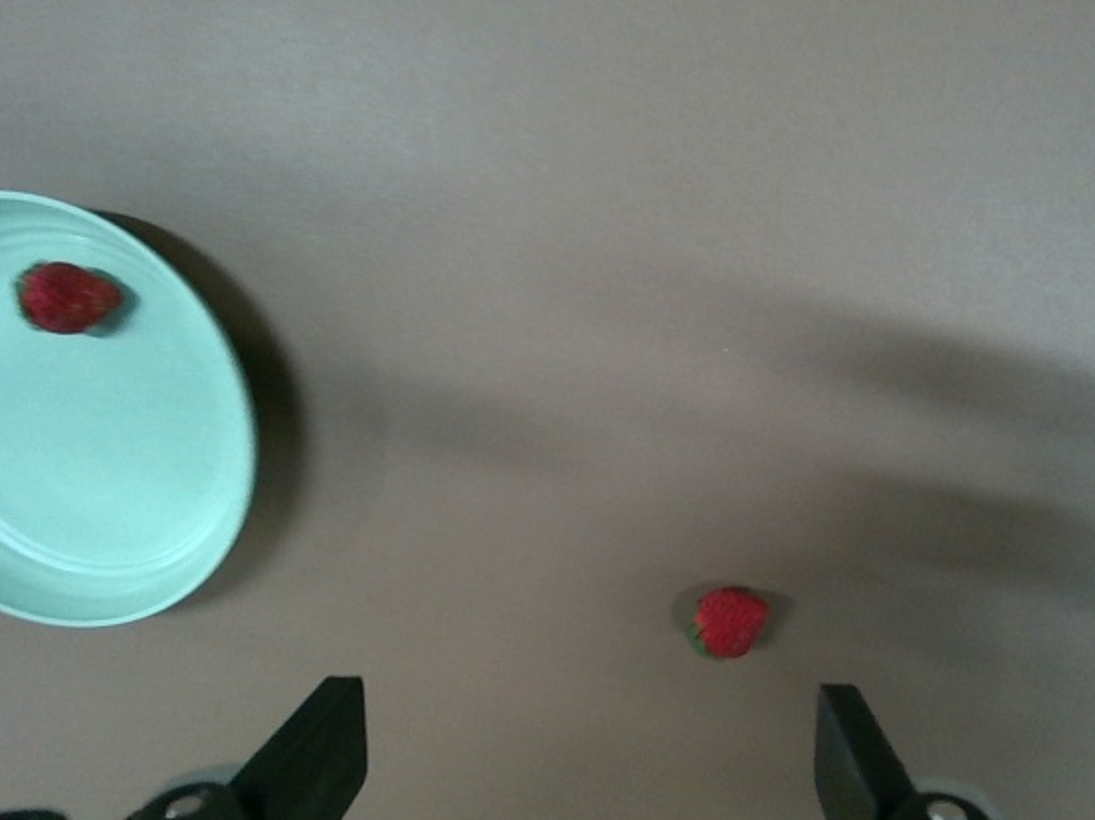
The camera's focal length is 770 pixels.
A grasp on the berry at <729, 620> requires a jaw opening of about 29 mm.
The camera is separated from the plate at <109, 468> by 364 mm.
